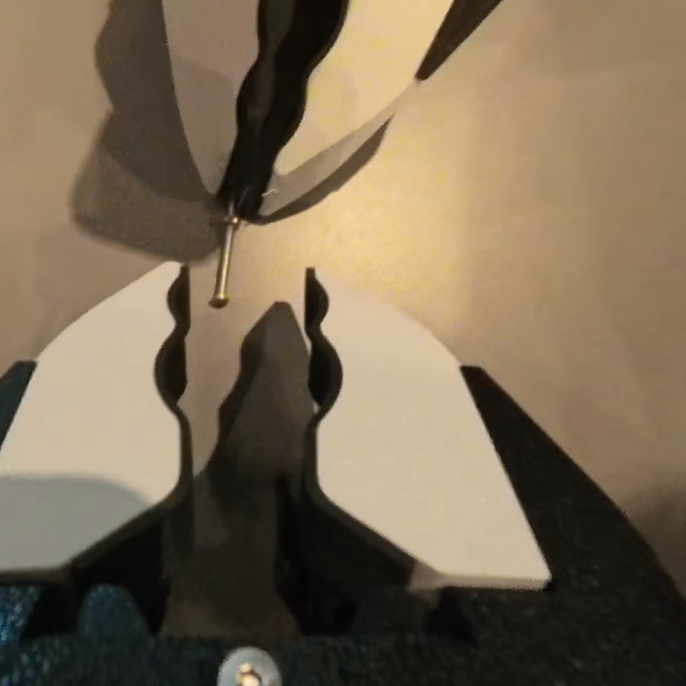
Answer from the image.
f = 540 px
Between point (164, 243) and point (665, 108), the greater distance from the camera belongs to point (665, 108).
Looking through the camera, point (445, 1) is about 121 mm away.
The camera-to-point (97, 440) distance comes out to 75 mm.
